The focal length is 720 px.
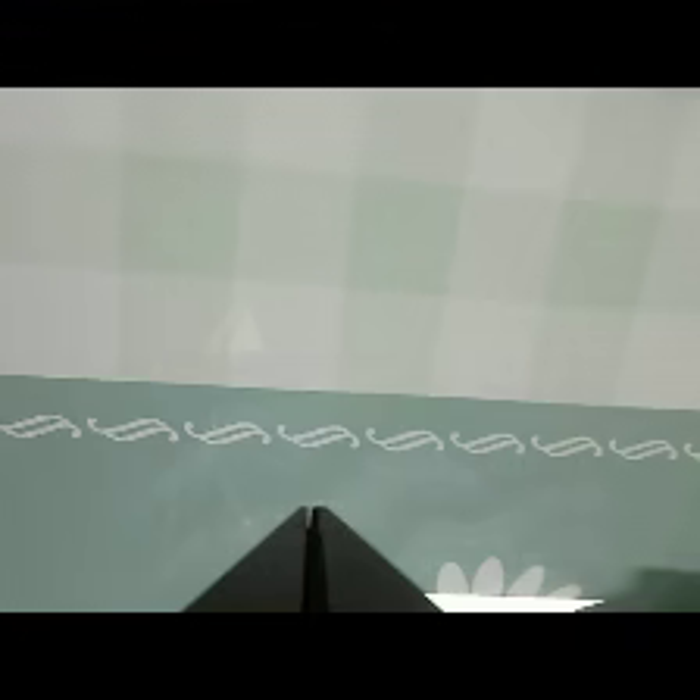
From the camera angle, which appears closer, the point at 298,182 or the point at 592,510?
the point at 298,182

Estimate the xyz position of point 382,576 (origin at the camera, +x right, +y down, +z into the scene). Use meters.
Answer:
(0.016, 0.038, 0.147)

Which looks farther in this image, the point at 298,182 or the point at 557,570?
the point at 557,570

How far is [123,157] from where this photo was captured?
246 millimetres

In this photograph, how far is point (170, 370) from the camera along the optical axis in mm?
274

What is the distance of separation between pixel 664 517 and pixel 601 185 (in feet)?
0.51

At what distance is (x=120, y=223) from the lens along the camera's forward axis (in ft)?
0.83

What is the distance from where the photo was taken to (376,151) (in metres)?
0.26

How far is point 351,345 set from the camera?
0.28 m

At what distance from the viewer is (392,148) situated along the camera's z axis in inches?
10.20

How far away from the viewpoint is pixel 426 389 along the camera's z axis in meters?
0.29

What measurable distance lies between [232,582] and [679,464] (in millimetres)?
257

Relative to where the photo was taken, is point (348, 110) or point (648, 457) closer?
point (348, 110)

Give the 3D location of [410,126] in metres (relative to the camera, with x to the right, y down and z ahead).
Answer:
(0.039, -0.095, 0.258)

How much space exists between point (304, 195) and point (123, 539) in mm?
155

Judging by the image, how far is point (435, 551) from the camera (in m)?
0.32

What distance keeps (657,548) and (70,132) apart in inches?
12.08

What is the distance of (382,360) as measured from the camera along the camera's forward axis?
28.5 cm

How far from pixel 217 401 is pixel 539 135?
157mm

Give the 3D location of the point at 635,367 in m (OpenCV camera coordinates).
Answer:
(0.141, -0.010, 0.304)

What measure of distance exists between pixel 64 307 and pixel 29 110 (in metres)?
0.07
